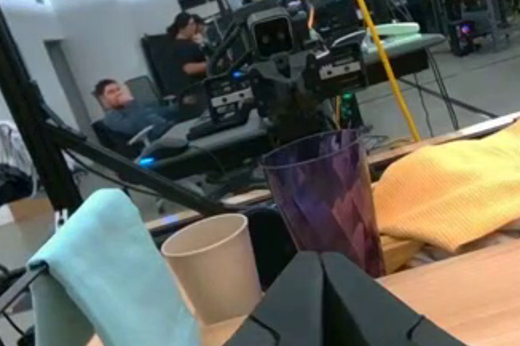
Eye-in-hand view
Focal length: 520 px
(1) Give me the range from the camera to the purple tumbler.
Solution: 40.8cm
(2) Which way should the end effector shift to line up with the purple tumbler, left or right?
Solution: right
